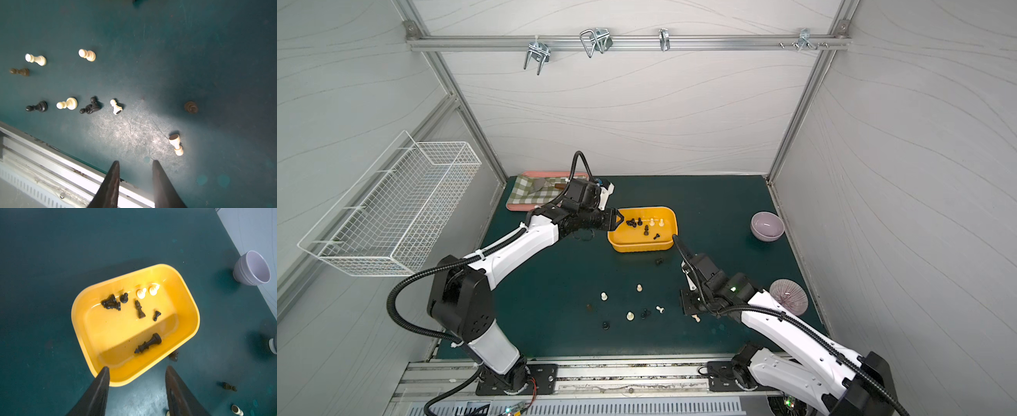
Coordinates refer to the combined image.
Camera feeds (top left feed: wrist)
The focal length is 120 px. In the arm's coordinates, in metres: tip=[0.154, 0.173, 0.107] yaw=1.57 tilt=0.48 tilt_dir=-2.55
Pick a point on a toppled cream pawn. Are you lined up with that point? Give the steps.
Toppled cream pawn: pixel (176, 144)
Spot straight below the gripper: (149, 130)
Gap right in the picture ~ 0.041 m
Gap up in the picture ~ -0.012 m
Picture right, in the arm's axes = (cos(yaw), sin(yaw)) = (cos(1.57), sin(1.57)) = (0.001, 1.000)
Picture up, in the arm's axes = (-sin(yaw), cos(yaw)) = (-1.000, 0.001)
Move = gap right * picture right + gap up * picture up = 0.041 * (0.001, 1.000) + (-0.012) * (-1.000, 0.001) = (0.012, 0.041) m
New position = tip + move = (0.154, 0.173) + (0.012, 0.041) = (0.166, 0.214) m
Length of the move = sqrt(0.012**2 + 0.041**2) = 0.043 m
Lined up (within 0.02 m)? 0.043 >= 0.02, so no
